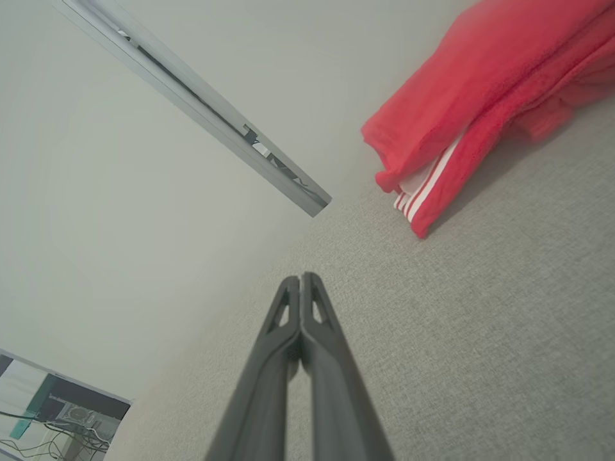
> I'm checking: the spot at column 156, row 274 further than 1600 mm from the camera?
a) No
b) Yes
a
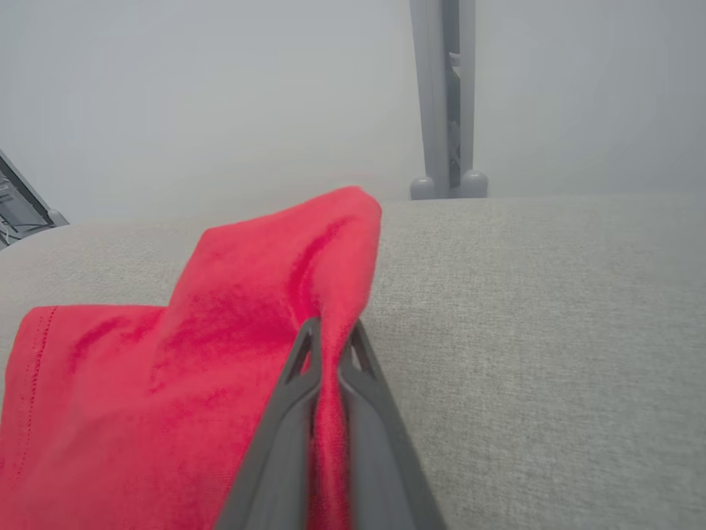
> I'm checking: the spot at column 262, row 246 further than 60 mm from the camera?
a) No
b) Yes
b
